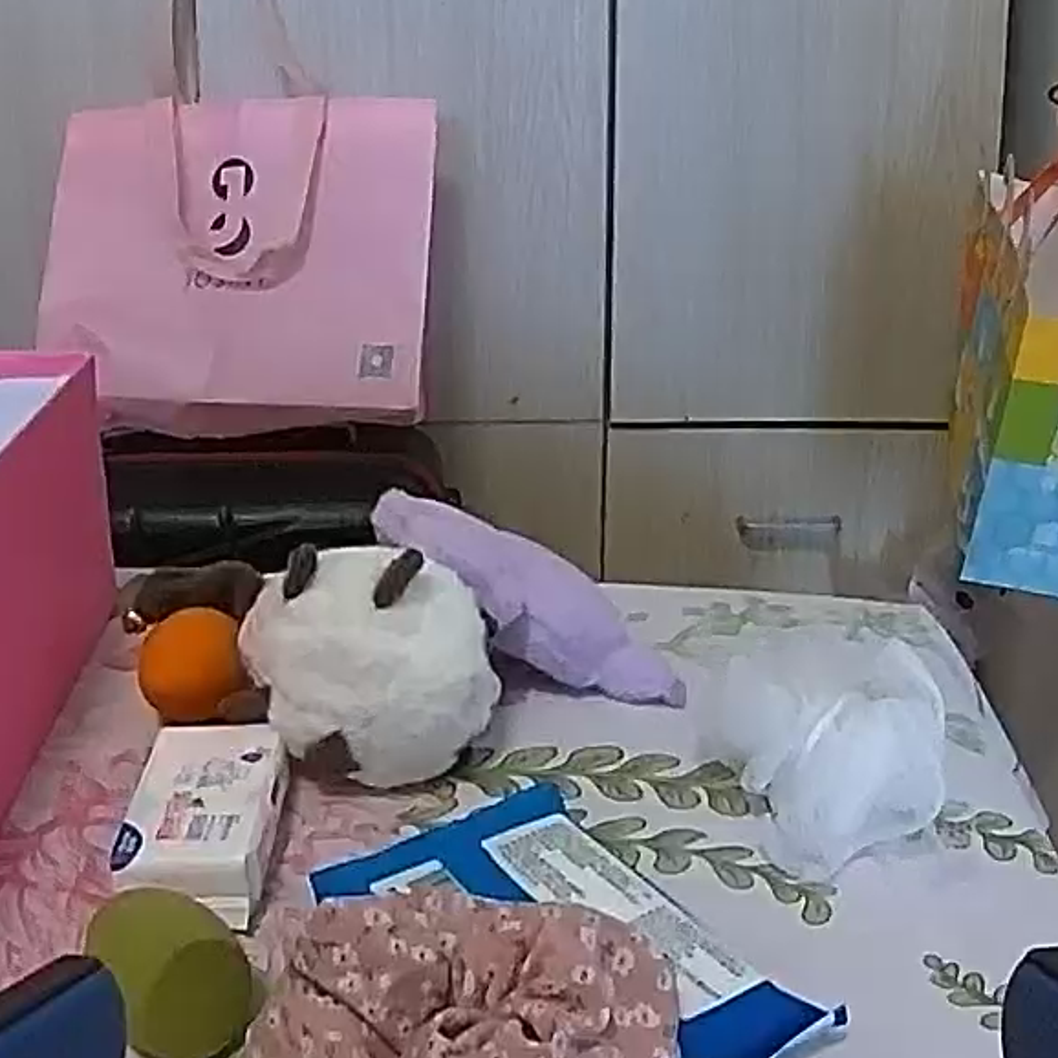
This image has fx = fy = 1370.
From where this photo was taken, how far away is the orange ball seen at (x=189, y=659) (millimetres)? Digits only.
457
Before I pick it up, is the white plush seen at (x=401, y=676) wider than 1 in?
Yes
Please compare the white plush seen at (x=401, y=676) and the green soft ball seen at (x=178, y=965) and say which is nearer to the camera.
green soft ball
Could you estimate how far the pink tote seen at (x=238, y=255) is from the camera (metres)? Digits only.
1.021
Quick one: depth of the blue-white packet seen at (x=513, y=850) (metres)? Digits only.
0.389
